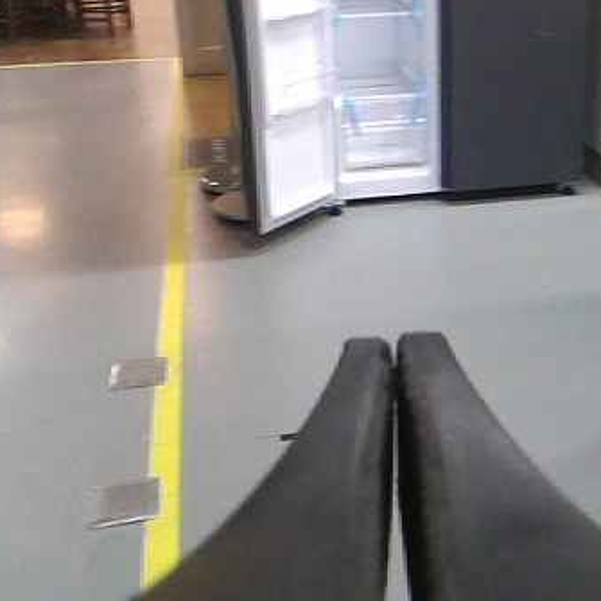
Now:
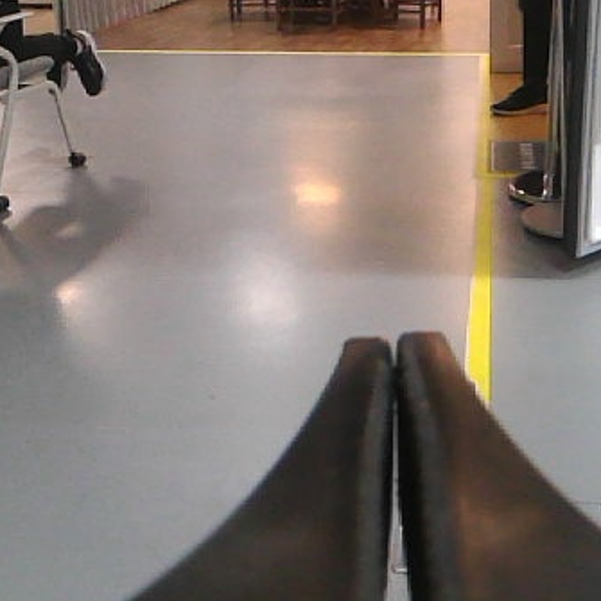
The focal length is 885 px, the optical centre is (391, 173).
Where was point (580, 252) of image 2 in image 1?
[263, 229]
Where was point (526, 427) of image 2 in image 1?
[215, 387]
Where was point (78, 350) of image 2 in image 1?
out of view
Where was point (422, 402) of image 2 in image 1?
on the gripper
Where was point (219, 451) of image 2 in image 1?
out of view
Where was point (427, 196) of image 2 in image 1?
[120, 198]
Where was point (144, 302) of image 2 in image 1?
out of view
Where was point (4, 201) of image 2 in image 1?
out of view
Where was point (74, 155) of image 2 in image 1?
out of view
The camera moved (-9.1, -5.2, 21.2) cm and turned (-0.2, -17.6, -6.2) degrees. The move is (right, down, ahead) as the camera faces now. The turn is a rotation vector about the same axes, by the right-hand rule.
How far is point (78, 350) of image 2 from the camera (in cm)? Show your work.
Same point in image 1: out of view, so can't triangulate
Depth by eye ≈ 205.6 cm
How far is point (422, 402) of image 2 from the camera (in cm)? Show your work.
Same point in image 1: it moves with the camera, so can't triangulate
Depth by eye ≈ 9.5 cm
